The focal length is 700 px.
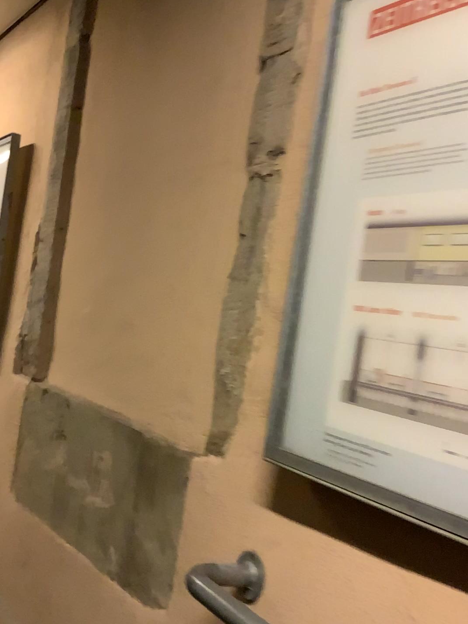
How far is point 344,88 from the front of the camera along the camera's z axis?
4.12 feet

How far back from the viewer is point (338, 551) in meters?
1.17

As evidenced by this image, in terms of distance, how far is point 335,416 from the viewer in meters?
1.18

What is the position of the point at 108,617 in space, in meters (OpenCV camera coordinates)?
(-0.33, 0.80, 1.82)

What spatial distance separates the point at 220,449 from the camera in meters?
1.54

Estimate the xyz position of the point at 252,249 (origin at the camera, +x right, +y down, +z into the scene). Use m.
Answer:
(0.04, -0.14, 1.56)

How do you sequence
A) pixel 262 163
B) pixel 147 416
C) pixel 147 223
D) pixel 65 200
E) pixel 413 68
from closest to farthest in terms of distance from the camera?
1. pixel 413 68
2. pixel 262 163
3. pixel 147 416
4. pixel 147 223
5. pixel 65 200

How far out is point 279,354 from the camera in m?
1.36

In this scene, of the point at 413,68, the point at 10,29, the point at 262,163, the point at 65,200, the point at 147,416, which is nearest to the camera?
the point at 413,68

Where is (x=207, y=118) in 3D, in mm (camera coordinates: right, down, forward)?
(-73, -520, 1880)

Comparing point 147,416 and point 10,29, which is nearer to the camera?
point 147,416

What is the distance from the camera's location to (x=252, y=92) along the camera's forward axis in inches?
66.0

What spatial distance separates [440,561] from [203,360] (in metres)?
0.83

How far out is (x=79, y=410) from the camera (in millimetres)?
2189

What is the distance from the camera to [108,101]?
2446mm

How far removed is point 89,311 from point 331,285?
1324 millimetres

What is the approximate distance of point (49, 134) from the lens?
109 inches

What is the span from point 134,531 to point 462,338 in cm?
114

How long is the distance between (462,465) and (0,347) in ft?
7.57

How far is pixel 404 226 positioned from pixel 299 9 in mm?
685

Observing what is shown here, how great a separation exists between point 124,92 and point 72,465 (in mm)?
1243

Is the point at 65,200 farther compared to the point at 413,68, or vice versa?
the point at 65,200
